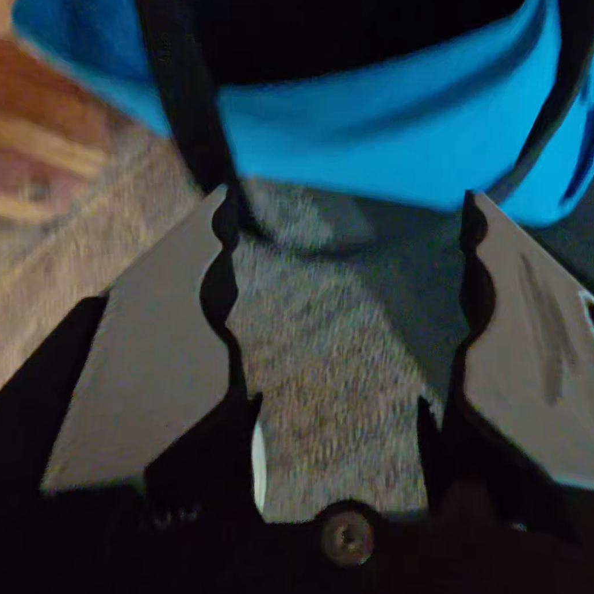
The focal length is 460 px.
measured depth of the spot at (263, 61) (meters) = 0.282
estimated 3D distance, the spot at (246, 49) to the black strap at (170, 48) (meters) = 0.087
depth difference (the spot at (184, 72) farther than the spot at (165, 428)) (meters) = 0.142
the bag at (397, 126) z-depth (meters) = 0.231
